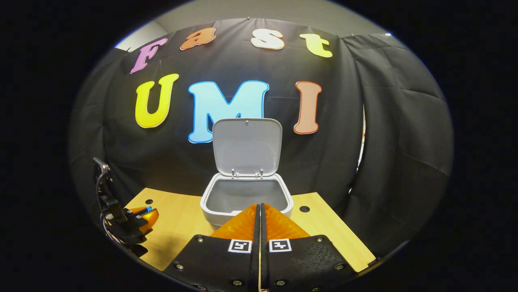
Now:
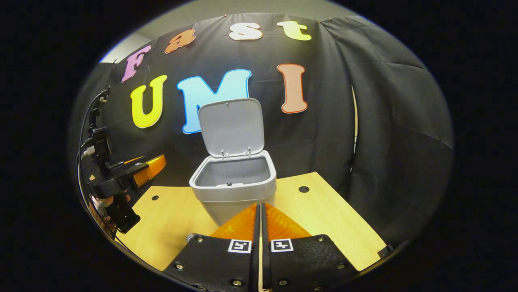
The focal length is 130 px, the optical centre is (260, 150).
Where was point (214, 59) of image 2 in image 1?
[232, 65]
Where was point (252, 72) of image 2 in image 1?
[270, 86]
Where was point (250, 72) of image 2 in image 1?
[268, 85]
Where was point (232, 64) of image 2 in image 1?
[250, 74]
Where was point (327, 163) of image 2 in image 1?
[328, 184]
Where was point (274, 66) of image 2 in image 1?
[293, 82]
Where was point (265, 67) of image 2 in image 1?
[283, 82]
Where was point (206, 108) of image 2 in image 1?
[223, 122]
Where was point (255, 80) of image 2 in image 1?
[272, 95]
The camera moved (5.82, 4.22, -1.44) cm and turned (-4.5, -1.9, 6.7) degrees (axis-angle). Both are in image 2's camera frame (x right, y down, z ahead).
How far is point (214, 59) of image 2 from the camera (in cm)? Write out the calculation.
Same point in image 1: (232, 65)
Lens distortion: too large to triangulate
Estimated depth ≈ 45.1 cm
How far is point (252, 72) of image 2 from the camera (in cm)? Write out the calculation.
Same point in image 1: (270, 86)
Lens distortion: too large to triangulate
Estimated depth ≈ 50.2 cm
